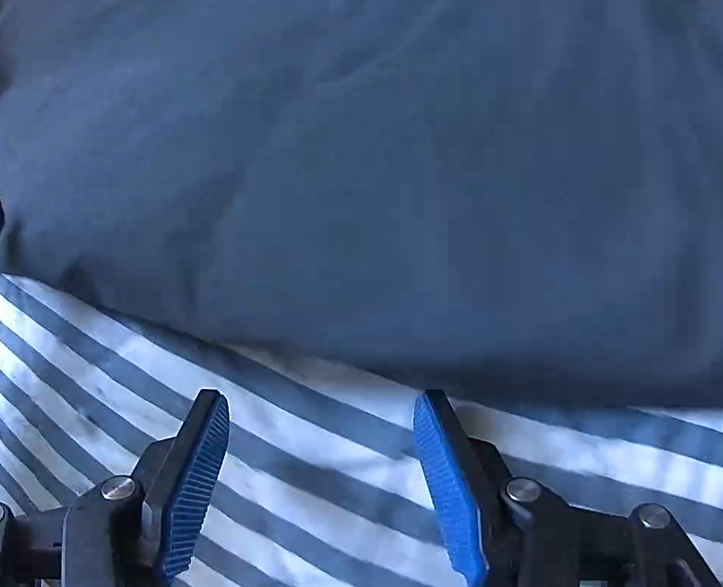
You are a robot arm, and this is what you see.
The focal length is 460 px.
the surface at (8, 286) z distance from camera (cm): 20.1
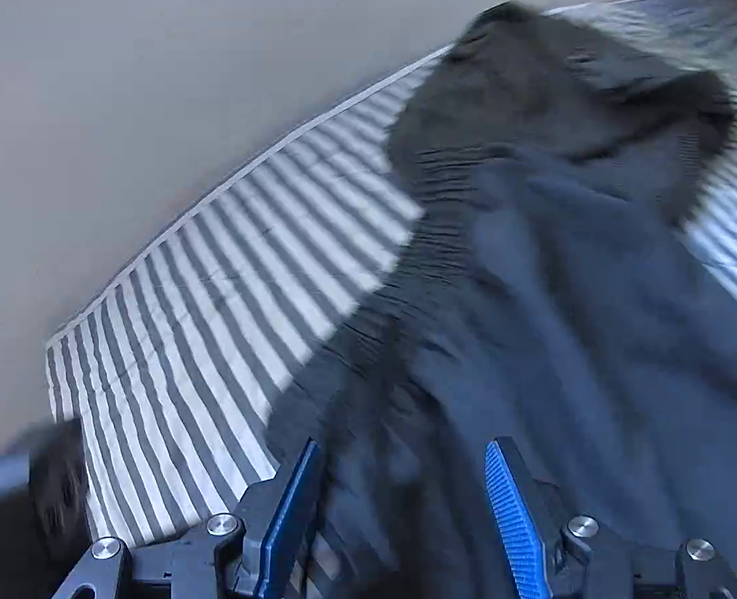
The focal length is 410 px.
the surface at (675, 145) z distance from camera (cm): 22.5
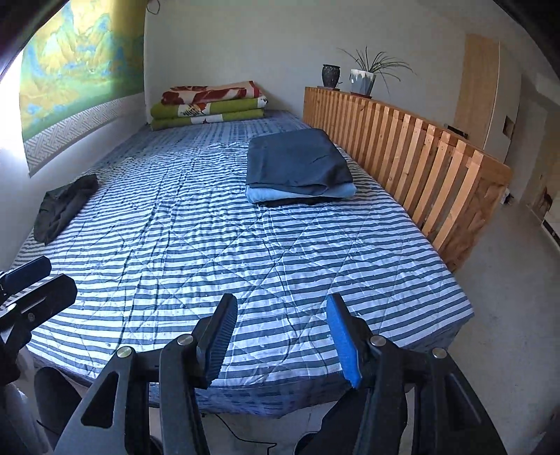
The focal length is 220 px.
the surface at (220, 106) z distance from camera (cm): 131.1
